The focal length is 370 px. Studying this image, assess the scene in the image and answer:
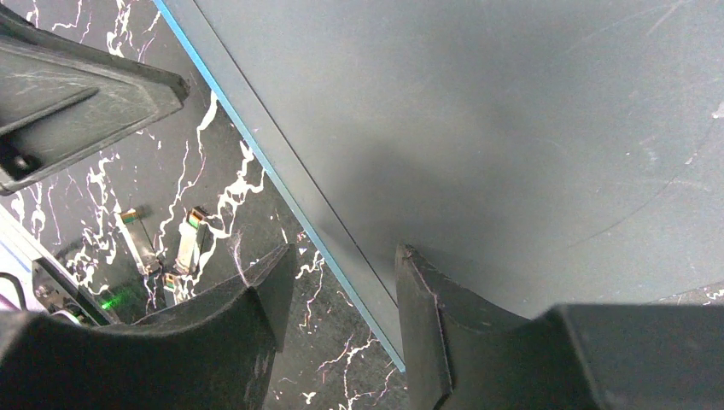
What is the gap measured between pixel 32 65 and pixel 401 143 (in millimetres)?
166

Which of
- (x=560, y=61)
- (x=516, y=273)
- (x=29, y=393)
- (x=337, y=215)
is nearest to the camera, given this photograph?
(x=29, y=393)

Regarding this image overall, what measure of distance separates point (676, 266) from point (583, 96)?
5.9 centimetres

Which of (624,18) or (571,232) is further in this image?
(571,232)

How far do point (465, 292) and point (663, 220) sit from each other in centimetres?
6.8

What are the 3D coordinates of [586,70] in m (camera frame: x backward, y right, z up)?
(-0.107, 0.065, 0.040)

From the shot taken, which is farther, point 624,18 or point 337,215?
point 337,215

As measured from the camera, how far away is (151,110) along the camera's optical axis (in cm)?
18.4

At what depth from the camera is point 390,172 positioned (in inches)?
5.70

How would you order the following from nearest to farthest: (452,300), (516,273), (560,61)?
(452,300)
(560,61)
(516,273)

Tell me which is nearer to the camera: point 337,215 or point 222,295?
point 222,295

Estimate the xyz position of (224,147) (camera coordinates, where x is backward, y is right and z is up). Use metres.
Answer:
(-0.240, -0.090, 0.040)

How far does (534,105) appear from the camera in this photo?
0.12 meters

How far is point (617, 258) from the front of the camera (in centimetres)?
11.7

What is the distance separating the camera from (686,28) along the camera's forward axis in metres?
0.10

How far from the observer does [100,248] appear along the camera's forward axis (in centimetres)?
35.6

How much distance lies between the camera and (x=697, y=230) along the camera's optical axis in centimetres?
10.6

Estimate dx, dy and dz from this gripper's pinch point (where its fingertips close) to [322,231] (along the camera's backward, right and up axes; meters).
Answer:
(-0.020, -0.011, 0.007)

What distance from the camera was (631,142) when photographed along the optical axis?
4.21 inches

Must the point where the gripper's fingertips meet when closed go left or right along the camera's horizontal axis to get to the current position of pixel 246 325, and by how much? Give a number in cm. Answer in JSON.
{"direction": "left", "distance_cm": 1.9}

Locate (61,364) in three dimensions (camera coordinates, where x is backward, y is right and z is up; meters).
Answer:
(-0.037, -0.031, -0.016)

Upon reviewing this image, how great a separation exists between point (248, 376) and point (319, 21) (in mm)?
123

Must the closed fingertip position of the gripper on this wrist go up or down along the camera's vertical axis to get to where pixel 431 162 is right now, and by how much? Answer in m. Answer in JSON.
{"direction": "up", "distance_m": 0.034}

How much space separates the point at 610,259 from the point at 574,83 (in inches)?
2.25

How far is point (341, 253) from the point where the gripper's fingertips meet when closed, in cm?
1.9

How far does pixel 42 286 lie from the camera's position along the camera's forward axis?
1.412 ft

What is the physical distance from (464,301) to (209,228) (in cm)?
23.2
